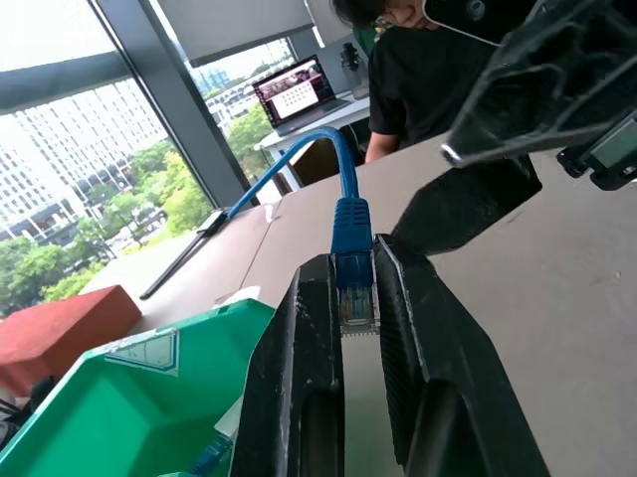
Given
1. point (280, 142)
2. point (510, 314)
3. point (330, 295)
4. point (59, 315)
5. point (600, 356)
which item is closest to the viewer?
point (330, 295)

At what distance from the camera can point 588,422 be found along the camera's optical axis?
175mm

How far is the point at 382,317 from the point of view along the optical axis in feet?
0.263

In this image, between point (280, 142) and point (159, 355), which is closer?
point (159, 355)

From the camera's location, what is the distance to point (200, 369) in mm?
270

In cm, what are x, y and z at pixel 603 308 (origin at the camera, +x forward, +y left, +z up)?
(22.0, -16.2, -3.9)

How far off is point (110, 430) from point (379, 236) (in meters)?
0.273

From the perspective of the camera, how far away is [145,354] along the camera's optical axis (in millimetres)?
269

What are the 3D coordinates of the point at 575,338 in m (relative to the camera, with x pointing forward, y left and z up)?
(0.213, -0.141, -0.054)

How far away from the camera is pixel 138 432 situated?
285 millimetres

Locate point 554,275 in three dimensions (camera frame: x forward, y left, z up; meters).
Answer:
(0.257, -0.155, -0.023)

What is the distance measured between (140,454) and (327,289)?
27.8 centimetres

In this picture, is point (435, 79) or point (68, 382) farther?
point (435, 79)

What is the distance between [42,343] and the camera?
16.46 inches

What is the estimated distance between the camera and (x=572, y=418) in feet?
0.591

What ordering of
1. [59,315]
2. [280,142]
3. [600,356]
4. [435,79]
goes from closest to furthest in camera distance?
[600,356] → [59,315] → [435,79] → [280,142]

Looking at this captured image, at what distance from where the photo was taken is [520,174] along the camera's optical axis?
0.396ft

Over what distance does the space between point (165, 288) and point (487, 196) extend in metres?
0.521

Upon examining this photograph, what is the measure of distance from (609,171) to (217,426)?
246mm

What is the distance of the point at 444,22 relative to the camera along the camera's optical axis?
153 mm

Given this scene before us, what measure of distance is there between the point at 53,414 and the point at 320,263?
0.263m

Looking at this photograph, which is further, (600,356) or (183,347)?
(183,347)

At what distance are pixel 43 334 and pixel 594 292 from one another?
53.0 centimetres
